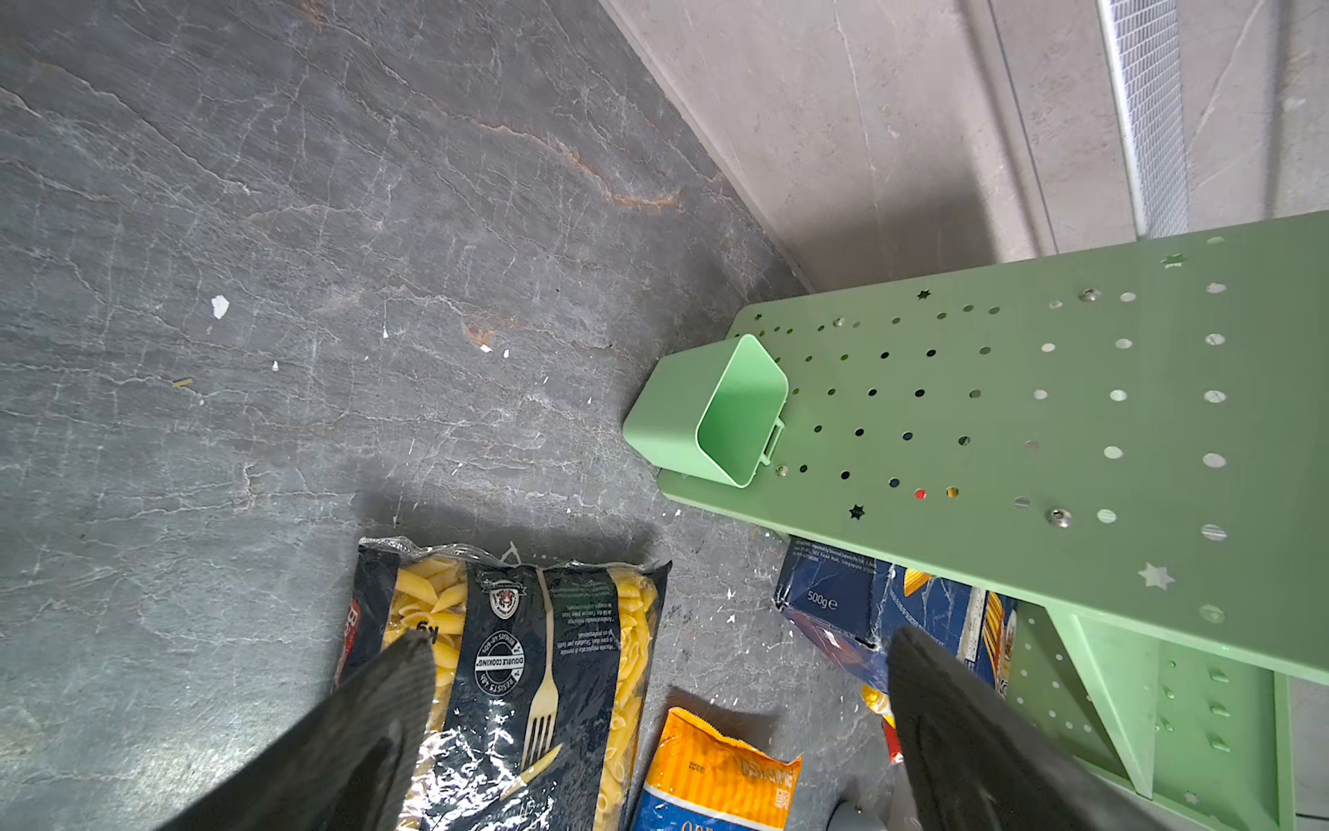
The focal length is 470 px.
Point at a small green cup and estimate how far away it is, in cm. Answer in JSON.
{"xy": [698, 417], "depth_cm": 30.0}
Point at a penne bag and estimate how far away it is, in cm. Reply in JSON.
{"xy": [542, 638], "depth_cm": 27.9}
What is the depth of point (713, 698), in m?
0.45
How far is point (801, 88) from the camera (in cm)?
39.5
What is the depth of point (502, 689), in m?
0.26
